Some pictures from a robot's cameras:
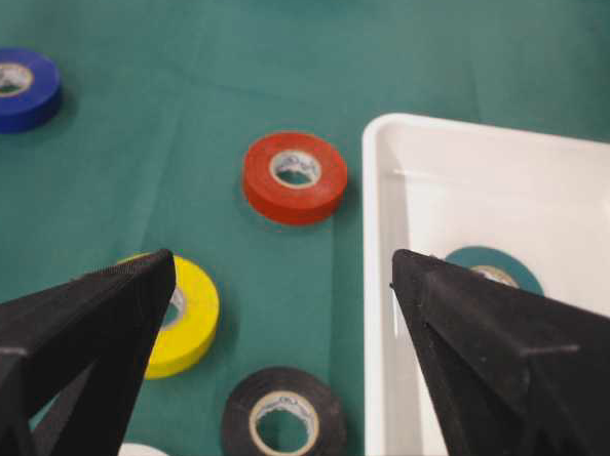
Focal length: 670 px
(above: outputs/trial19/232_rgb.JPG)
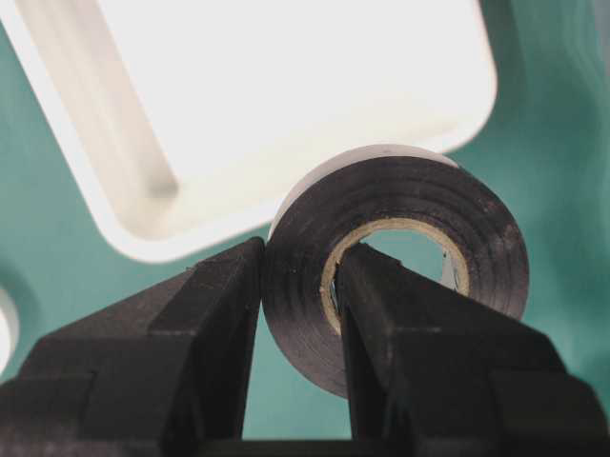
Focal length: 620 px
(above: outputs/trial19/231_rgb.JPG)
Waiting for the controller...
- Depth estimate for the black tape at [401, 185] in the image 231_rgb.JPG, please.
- 5.8 inches
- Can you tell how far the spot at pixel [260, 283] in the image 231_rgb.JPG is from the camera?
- 6.0 inches
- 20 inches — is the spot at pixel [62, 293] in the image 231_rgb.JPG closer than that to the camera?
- Yes
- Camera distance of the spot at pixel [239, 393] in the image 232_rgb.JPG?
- 13.9 inches
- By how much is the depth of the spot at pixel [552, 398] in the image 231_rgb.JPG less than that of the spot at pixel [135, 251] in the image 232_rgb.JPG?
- 13.3 inches
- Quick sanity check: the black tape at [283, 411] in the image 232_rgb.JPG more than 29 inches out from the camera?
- No
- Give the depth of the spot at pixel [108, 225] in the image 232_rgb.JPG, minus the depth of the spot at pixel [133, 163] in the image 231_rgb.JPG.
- 2.6 inches
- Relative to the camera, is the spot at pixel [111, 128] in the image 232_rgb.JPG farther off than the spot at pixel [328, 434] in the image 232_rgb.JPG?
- Yes
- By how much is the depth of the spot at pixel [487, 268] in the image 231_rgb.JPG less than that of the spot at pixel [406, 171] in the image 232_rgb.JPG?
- 13.3 inches
